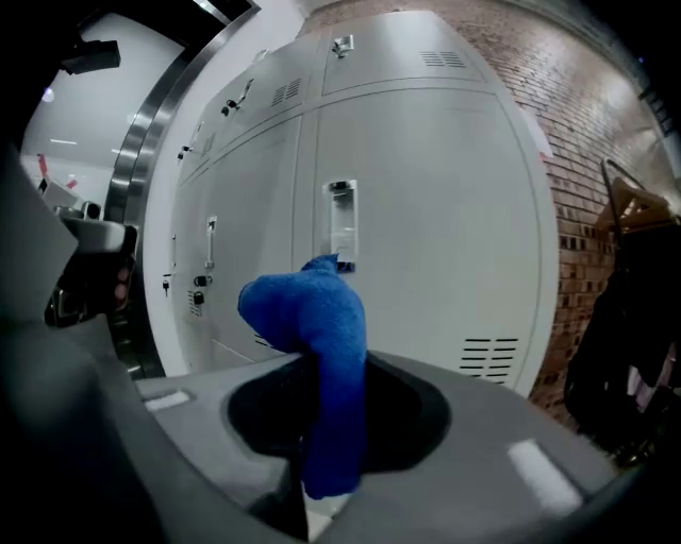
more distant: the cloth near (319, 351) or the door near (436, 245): the door
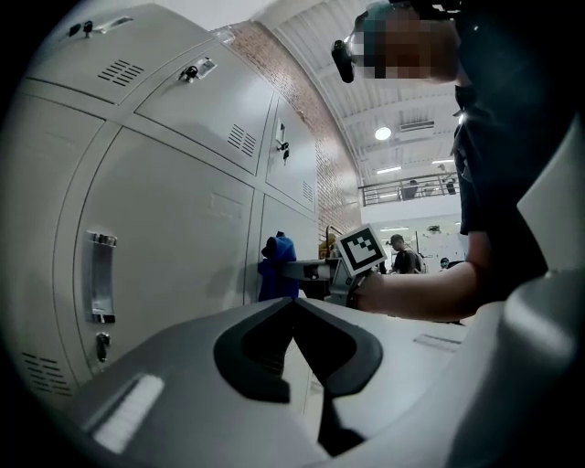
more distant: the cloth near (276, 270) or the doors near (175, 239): the cloth
